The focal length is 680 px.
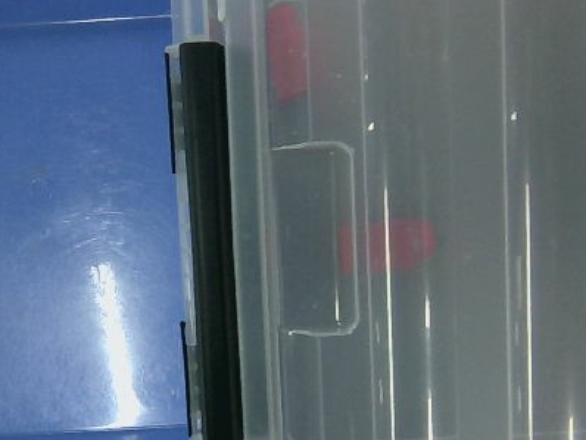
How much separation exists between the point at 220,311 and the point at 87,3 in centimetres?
25.2

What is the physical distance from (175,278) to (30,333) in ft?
0.358

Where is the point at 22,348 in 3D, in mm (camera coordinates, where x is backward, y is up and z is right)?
(-461, -89, -188)

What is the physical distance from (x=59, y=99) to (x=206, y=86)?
20.4 centimetres

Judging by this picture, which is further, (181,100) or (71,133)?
(71,133)

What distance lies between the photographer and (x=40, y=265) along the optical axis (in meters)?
0.459

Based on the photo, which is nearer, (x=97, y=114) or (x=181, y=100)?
(x=181, y=100)

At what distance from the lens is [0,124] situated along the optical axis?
453 mm

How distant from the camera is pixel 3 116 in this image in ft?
1.485

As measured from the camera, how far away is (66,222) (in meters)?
0.458

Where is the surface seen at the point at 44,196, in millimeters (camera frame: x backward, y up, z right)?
(-457, 16, -170)

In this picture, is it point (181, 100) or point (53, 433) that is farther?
point (53, 433)

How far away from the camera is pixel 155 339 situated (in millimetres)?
466

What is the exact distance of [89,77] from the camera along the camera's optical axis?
0.454 meters

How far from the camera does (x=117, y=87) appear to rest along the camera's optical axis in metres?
0.456

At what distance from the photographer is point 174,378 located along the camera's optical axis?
18.43 inches

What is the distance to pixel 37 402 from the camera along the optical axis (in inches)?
18.25

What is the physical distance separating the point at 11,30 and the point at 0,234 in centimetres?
13.8

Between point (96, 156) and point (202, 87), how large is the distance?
19.2cm

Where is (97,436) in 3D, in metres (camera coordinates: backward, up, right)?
(-0.466, -0.152, -0.137)

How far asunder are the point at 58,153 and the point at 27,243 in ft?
0.215
